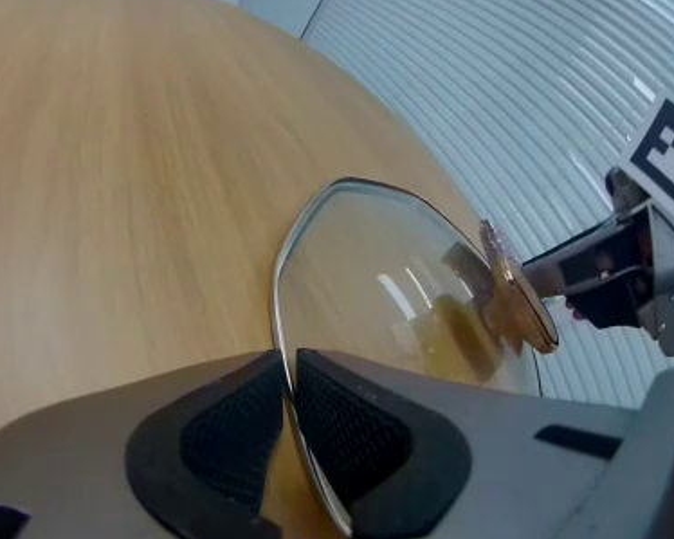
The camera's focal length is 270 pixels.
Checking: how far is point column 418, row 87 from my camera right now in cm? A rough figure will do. 51
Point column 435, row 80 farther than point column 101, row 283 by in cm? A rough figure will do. 39
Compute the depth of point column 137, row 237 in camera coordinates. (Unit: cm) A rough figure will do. 11
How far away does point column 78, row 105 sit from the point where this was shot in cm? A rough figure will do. 11
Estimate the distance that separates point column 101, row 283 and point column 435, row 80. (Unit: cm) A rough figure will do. 63
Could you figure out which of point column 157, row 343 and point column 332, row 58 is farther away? point column 332, row 58
